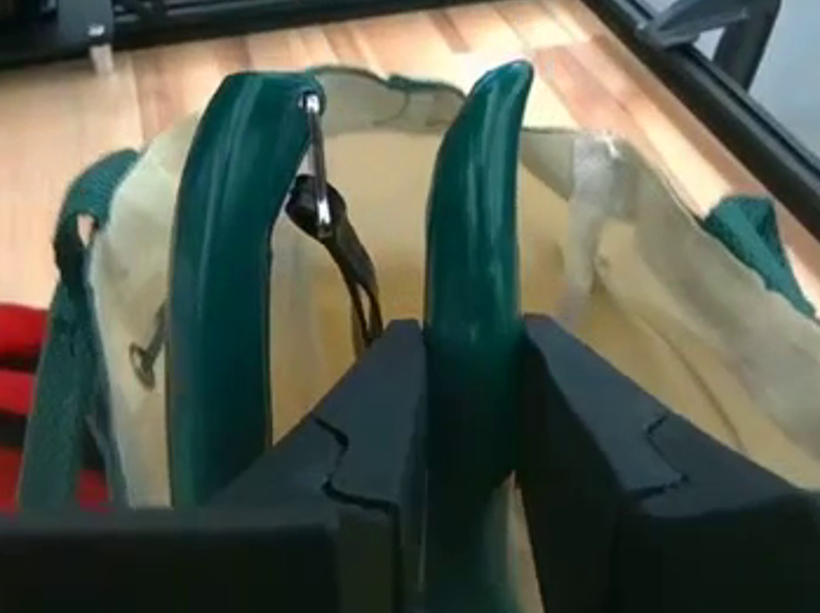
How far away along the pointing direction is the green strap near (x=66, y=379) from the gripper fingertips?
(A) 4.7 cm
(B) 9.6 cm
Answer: (A)
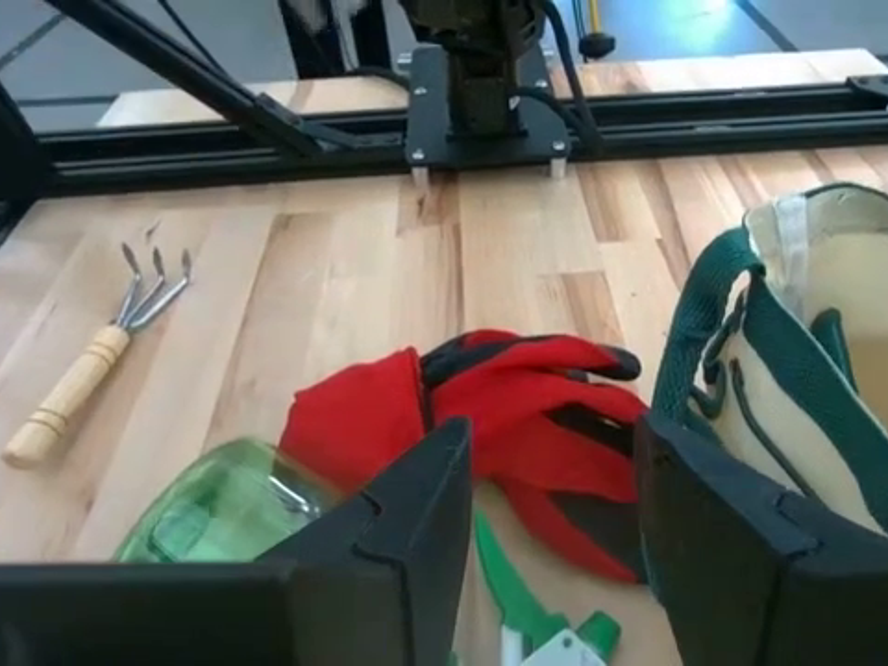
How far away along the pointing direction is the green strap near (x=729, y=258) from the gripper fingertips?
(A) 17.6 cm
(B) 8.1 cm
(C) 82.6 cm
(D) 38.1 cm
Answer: (B)
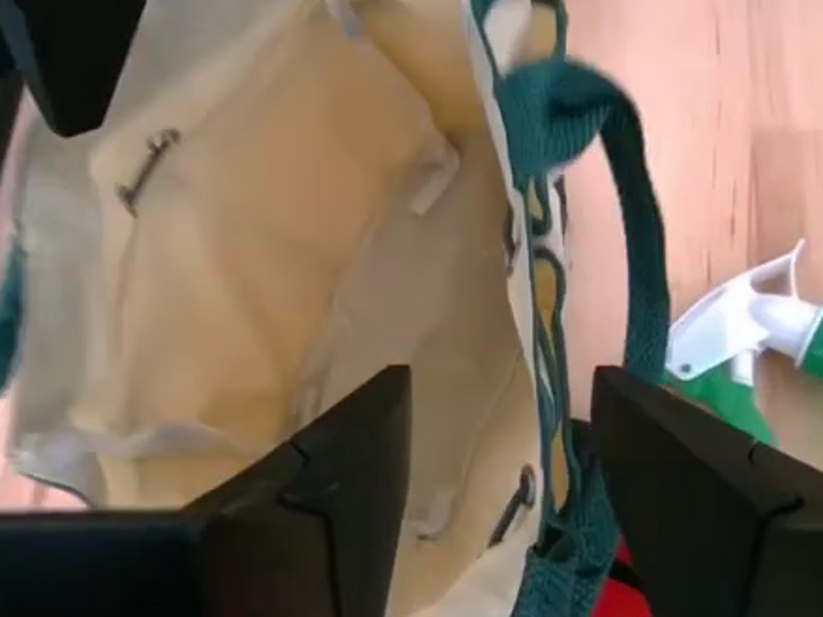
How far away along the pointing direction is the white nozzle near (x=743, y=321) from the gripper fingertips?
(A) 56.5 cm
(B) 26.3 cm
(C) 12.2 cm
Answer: (C)
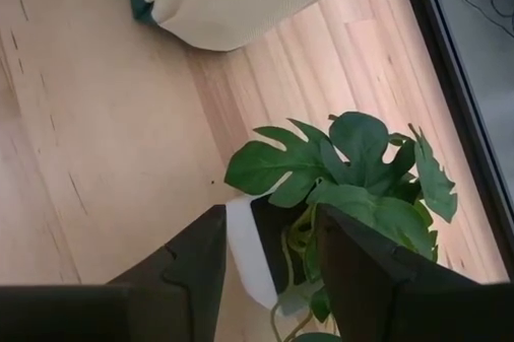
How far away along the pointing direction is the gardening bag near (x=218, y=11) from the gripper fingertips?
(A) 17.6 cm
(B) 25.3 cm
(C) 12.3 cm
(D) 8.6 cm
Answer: (C)
